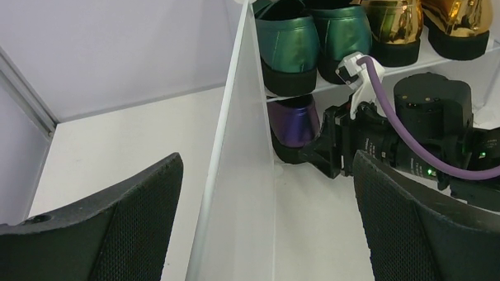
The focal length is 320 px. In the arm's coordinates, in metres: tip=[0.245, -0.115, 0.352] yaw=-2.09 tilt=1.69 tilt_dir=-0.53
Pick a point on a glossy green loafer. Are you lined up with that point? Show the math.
Glossy green loafer: at (286, 33)
Spot straight below the gripper: below the image
Error right in the image ≈ 0.016 m
Error up in the image ≈ 0.282 m
Image right, in the arm's axes = (cos(yaw), sin(yaw)) = (cos(-2.09), sin(-2.09)) = (-0.496, -0.868)
Image up, in the arm's axes = (-sin(yaw), cos(yaw)) = (0.868, -0.496)
Move = error right × image right + error up × image up = 0.016 × (-0.496, -0.868) + 0.282 × (0.868, -0.496) = (0.237, -0.154) m
New position = tip + move = (0.245, -0.115) + (0.237, -0.154) = (0.482, -0.269) m
Distance to move = √(0.237² + (-0.154)²) = 0.283 m
Lined up (within 0.02 m)? 0.283 ≥ 0.02, so no
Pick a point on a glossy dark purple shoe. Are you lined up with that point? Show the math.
Glossy dark purple shoe: at (294, 120)
Spot straight below the gripper: below the image
Error right in the image ≈ 0.021 m
Error up in the image ≈ 0.269 m
Image right, in the arm's axes = (cos(yaw), sin(yaw)) = (cos(-2.09), sin(-2.09)) = (-0.496, -0.868)
Image up, in the arm's axes = (-sin(yaw), cos(yaw)) = (0.868, -0.496)
Move = error right × image right + error up × image up = 0.021 × (-0.496, -0.868) + 0.269 × (0.868, -0.496) = (0.223, -0.152) m
New position = tip + move = (0.245, -0.115) + (0.223, -0.152) = (0.468, -0.267) m
Distance to move = √(0.223² + (-0.152)²) = 0.270 m
Lined up (within 0.02 m)? 0.270 ≥ 0.02, so no
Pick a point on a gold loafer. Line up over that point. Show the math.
Gold loafer: at (457, 7)
Spot straight below the gripper: below the image
Error right in the image ≈ 0.262 m
Error up in the image ≈ 0.344 m
Image right, in the arm's axes = (cos(yaw), sin(yaw)) = (cos(-2.09), sin(-2.09)) = (-0.496, -0.868)
Image up, in the arm's axes = (-sin(yaw), cos(yaw)) = (0.868, -0.496)
Move = error right × image right + error up × image up = 0.262 × (-0.496, -0.868) + 0.344 × (0.868, -0.496) = (0.169, -0.398) m
New position = tip + move = (0.245, -0.115) + (0.169, -0.398) = (0.414, -0.513) m
Distance to move = √(0.169² + (-0.398)²) = 0.432 m
Lined up before the move (within 0.02 m)? 0.432 ≥ 0.02, so no
